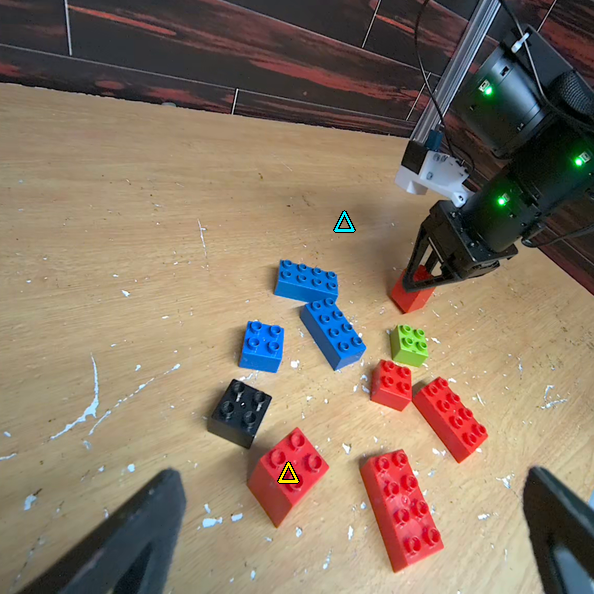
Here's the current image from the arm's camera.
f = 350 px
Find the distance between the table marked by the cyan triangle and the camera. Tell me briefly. 49.4 centimetres from the camera.
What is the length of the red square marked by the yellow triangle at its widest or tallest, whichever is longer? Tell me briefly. It comes to about 4.7 centimetres.
